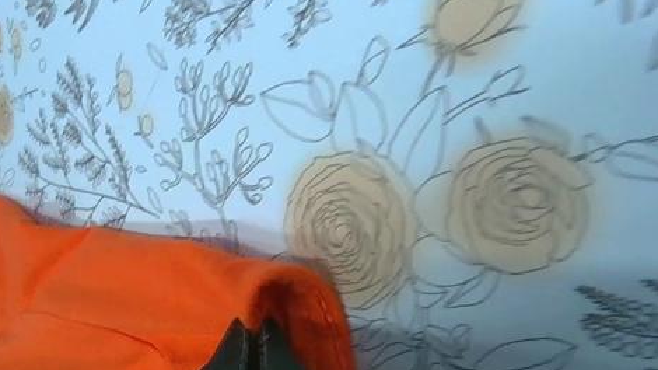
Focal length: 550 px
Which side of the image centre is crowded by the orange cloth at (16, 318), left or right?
left

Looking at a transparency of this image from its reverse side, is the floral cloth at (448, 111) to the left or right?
left

